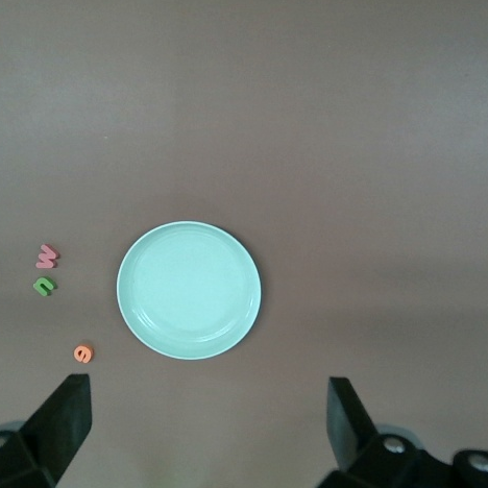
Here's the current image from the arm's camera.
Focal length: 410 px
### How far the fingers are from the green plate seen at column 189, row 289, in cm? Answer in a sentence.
The gap between the jaw tips and the green plate seen at column 189, row 289 is about 41.7 centimeters.

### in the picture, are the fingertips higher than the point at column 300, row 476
Yes.

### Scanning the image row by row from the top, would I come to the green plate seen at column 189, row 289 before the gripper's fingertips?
Yes.

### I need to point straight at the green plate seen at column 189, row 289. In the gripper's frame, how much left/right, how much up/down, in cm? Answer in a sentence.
To center the green plate seen at column 189, row 289 on the tool axis, the gripper moves 5.7 centimeters to the left and 5.9 centimeters down.

